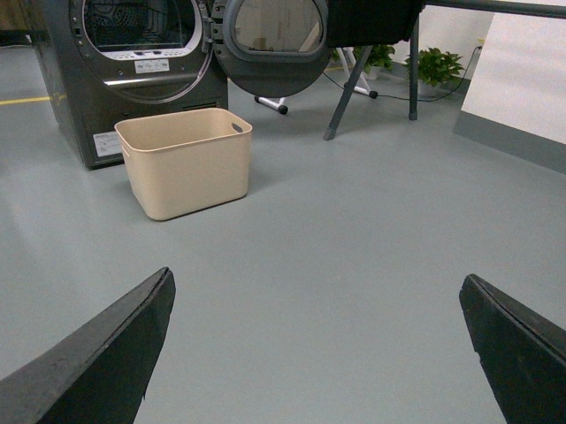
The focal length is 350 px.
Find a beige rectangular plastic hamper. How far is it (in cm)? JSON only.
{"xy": [187, 162], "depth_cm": 100.9}
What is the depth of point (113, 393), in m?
0.073
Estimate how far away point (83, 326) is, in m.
0.073
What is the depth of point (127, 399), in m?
0.079
